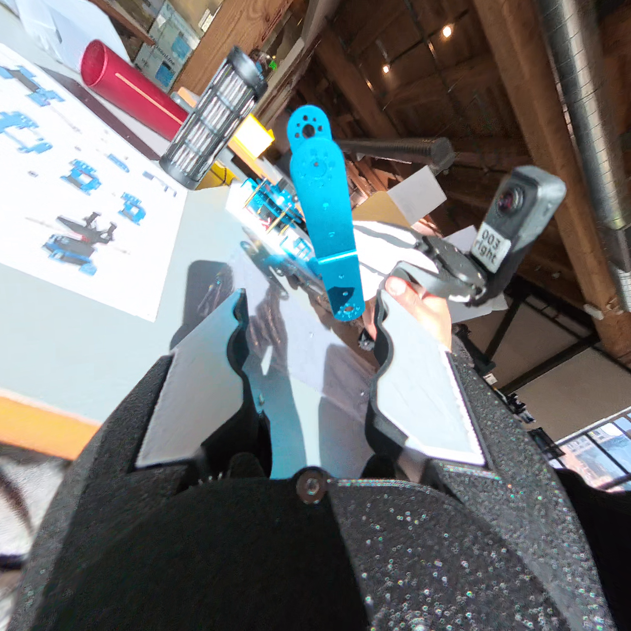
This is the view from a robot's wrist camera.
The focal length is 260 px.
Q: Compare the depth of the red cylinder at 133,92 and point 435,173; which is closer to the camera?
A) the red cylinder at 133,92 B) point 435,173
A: A
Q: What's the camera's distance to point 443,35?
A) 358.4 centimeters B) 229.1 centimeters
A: A
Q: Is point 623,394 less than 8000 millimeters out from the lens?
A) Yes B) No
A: A
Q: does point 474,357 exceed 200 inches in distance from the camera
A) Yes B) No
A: B
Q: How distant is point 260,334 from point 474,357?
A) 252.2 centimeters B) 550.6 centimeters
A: A
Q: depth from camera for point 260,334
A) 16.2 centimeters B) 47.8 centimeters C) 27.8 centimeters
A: C
